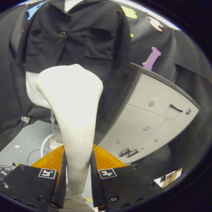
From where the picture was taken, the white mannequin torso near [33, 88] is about 31.8 centimetres away.
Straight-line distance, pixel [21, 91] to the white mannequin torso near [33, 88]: 76.9 centimetres.
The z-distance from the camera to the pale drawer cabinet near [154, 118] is 42.6 centimetres.
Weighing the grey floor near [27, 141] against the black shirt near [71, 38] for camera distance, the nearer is the black shirt.
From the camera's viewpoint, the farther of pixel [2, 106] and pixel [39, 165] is pixel [2, 106].
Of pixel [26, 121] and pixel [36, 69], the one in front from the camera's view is pixel [36, 69].
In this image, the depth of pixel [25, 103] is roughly 90.2 centimetres.
